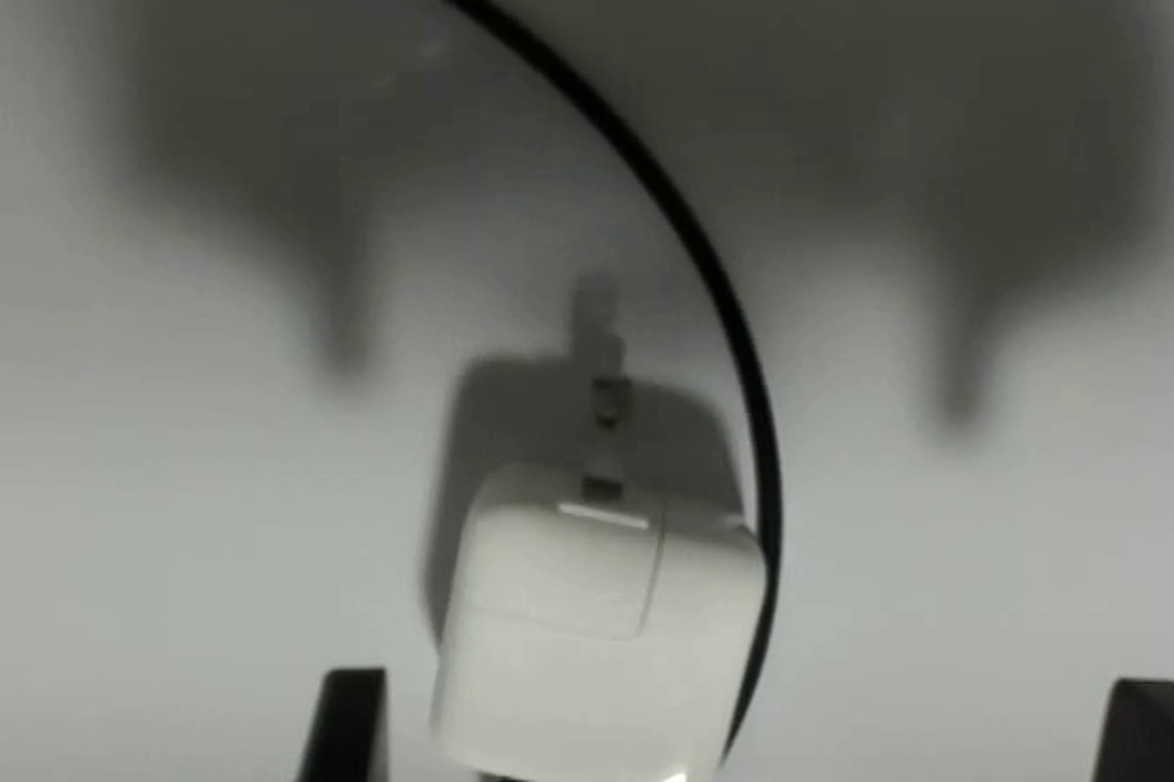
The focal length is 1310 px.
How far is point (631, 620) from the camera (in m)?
0.193
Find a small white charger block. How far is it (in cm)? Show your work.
Location: (608, 585)
Edges: (448, 604), (744, 670)
Size in the image = sqrt((744 - 448)^2 + (670 - 604)^2) = 303 px
True size: about 4.5 cm
Depth = focal length * true size / size in the image = 1310 * 4.5 / 303 = 19.5 cm
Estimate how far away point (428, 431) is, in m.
0.219
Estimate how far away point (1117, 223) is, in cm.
20.3
